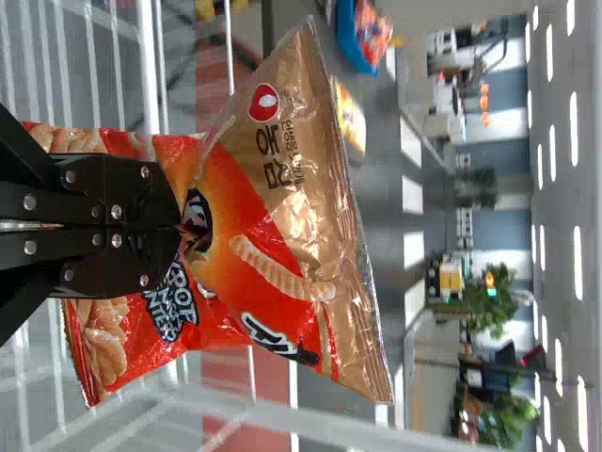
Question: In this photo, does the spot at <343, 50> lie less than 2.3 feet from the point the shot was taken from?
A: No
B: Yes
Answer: A

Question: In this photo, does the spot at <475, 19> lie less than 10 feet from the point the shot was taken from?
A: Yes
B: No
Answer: A

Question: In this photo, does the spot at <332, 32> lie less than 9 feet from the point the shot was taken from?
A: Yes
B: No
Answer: A

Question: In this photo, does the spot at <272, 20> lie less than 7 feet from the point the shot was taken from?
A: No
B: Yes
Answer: B

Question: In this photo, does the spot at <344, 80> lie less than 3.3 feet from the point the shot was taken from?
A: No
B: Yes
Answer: A

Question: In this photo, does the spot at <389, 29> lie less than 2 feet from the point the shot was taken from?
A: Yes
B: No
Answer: B

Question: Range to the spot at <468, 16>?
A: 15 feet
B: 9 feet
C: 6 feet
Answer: C

